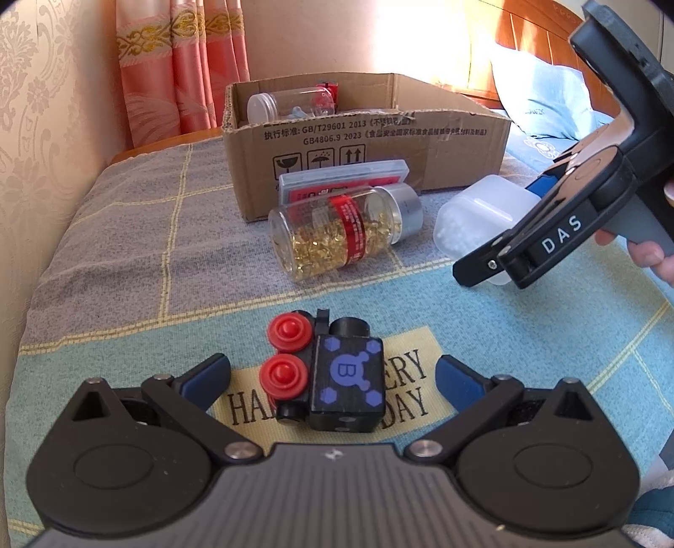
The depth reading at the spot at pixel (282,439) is one hundred twenty-five millimetres.
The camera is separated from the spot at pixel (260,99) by two hundred seventy-eight millimetres.
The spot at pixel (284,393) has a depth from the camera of one hundred thirteen millimetres.
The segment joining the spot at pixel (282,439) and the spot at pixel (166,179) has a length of two hundred eighty-three millimetres.
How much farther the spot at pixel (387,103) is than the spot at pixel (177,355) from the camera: two hundred seventy-one millimetres.
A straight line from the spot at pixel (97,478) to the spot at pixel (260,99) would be three hundred thirty-one millimetres long.
